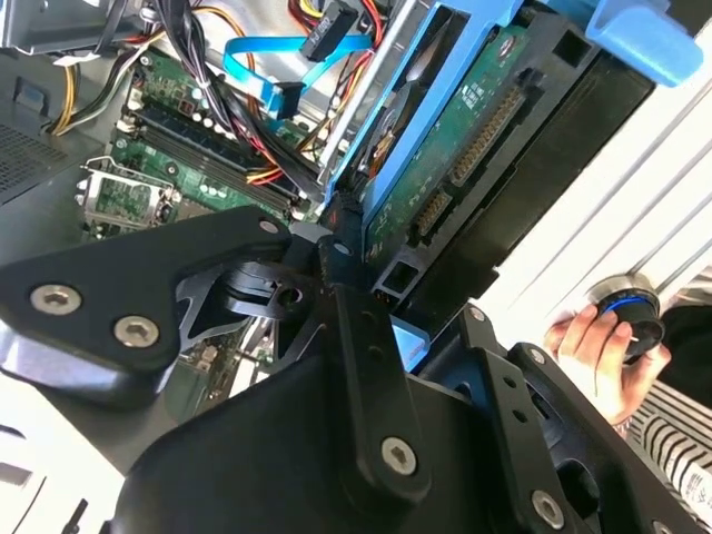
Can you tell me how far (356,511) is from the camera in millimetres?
59

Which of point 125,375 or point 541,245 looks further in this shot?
point 541,245

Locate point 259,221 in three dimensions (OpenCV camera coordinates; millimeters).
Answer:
(-23, -11, 109)

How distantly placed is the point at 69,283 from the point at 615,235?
0.454m

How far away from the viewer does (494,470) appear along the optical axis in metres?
0.072

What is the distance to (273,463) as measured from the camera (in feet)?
0.198

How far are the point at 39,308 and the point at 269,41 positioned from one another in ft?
0.703

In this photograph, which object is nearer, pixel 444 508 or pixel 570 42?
pixel 444 508

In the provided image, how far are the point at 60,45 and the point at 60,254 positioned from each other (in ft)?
0.698

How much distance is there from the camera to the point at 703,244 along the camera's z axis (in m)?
0.416

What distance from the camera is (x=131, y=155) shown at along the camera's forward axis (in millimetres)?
364

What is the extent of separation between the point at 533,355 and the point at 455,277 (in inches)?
1.15

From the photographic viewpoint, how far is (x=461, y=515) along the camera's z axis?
6.6cm

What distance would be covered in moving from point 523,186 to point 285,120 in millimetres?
279

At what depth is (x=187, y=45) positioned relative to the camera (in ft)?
0.851

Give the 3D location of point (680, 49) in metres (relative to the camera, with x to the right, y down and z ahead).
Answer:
(0.061, -0.040, 0.081)

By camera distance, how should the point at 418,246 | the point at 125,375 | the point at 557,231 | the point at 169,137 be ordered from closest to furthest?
the point at 125,375
the point at 418,246
the point at 169,137
the point at 557,231

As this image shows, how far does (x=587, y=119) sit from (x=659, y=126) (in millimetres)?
343

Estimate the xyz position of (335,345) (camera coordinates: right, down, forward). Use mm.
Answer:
(-3, 15, 82)

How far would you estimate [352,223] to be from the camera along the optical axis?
0.143m

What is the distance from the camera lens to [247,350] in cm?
38.1

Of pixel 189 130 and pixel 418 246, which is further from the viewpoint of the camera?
pixel 189 130

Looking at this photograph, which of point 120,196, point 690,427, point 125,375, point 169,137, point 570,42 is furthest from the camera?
point 690,427
